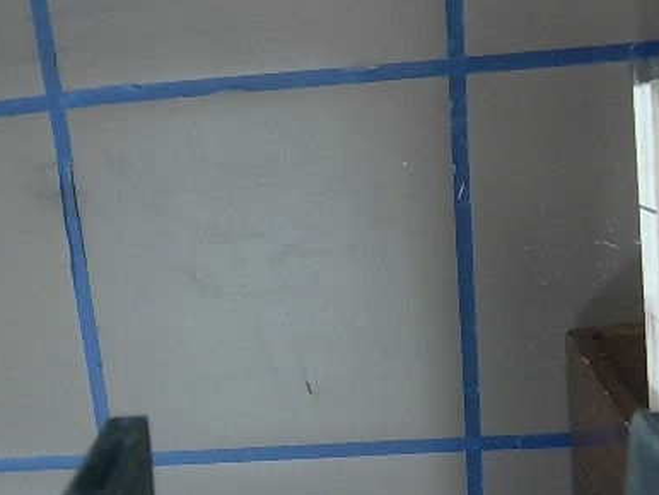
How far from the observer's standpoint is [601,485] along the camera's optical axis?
429 millimetres

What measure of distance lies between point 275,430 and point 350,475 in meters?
0.057

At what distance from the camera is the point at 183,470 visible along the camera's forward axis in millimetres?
526

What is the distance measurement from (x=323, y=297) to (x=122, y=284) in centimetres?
12.6

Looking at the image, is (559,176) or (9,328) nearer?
(559,176)

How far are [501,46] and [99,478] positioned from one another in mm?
386

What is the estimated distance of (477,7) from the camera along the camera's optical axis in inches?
17.60

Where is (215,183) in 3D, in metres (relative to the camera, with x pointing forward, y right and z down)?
(0.480, -0.068, -0.039)

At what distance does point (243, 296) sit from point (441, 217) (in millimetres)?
131

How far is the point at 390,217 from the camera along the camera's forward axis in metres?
0.478

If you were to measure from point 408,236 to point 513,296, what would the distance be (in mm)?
73

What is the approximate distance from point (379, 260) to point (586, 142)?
0.139m

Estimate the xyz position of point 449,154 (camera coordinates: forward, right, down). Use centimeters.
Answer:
(46.7, 7.1, -5.5)

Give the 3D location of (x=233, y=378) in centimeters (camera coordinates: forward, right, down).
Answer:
(50.9, -6.1, 8.3)

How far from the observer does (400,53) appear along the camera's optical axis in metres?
0.456

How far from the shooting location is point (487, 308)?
1.597 ft

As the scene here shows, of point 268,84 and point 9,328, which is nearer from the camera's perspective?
point 268,84

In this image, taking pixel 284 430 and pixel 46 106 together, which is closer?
pixel 46 106

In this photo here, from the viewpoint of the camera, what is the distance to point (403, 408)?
1.658ft

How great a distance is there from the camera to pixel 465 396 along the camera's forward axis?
50.1 centimetres

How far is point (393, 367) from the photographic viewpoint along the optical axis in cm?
50.0
